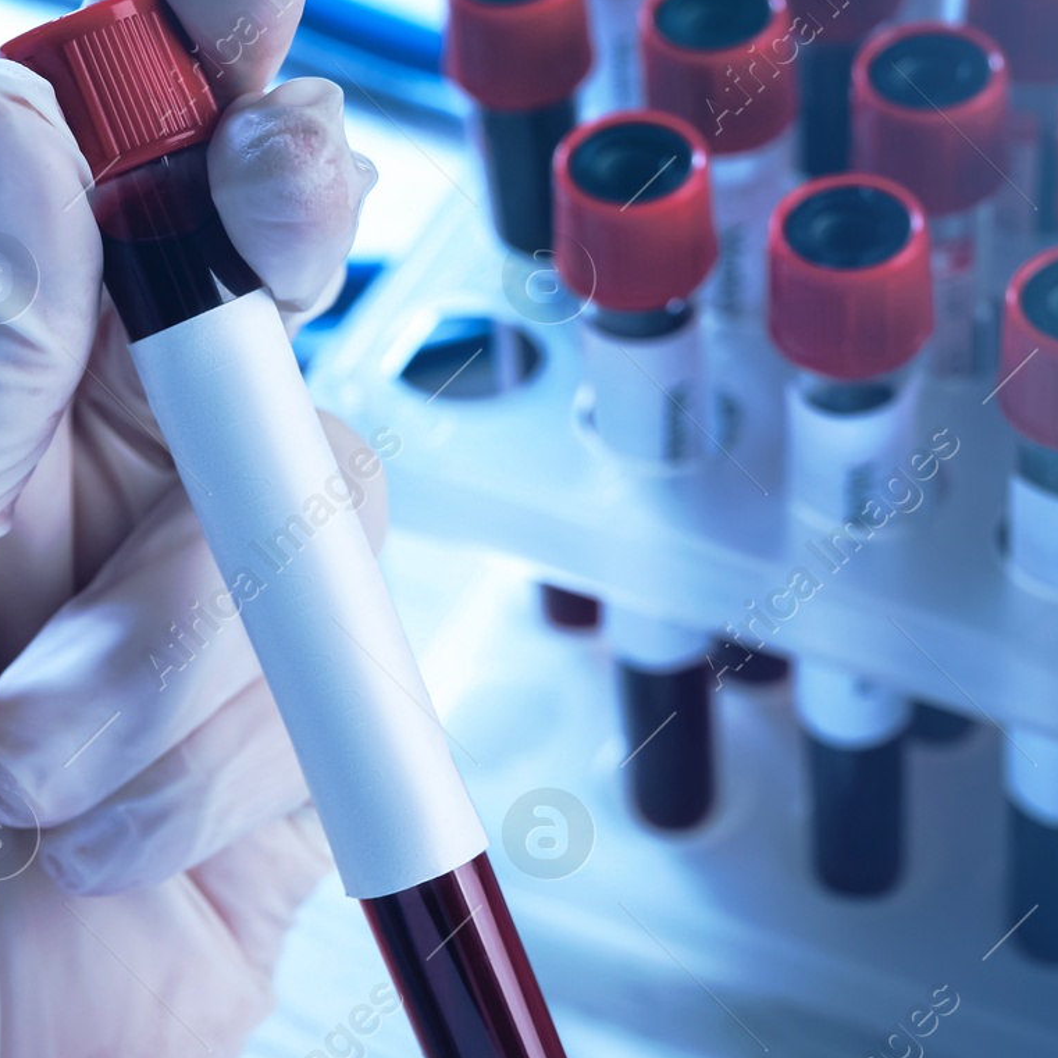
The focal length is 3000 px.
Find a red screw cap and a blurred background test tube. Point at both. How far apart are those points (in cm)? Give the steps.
Red screw cap: at (121, 81), depth ≈ 25.7 cm
Blurred background test tube: at (848, 483), depth ≈ 31.1 cm
Difference in the image plane ≈ 8.0 cm
Depth difference = 31.1 - 25.7 = 5.4 cm
Total distance = √(difference in the image plane² + depth difference²) = √(8.0² + 5.4²) = 9.7 cm
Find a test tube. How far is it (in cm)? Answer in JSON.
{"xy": [321, 583], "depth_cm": 26.2}
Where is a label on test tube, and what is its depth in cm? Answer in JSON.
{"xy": [310, 597], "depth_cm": 26.1}
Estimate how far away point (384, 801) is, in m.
0.265
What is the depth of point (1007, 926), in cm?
34.5
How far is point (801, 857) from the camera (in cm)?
35.9
